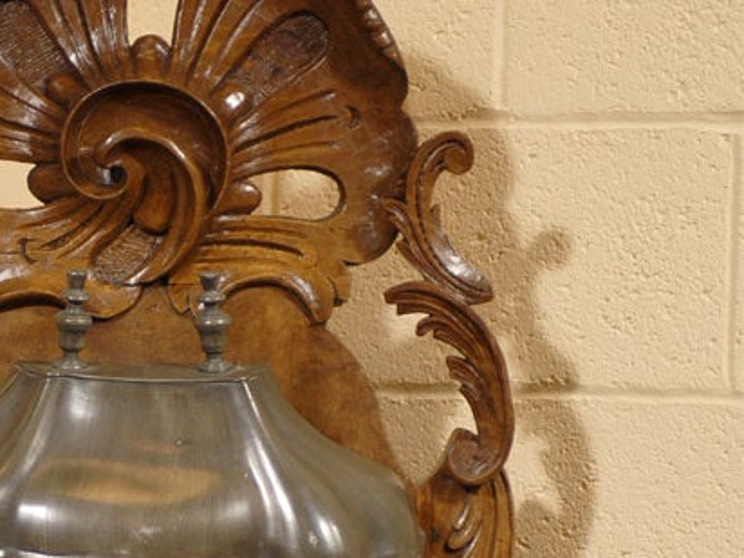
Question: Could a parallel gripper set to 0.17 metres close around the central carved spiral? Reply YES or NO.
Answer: YES

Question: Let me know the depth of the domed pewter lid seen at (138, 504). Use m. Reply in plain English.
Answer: The distance between the camera and the domed pewter lid seen at (138, 504) comes out to 1.90 metres.

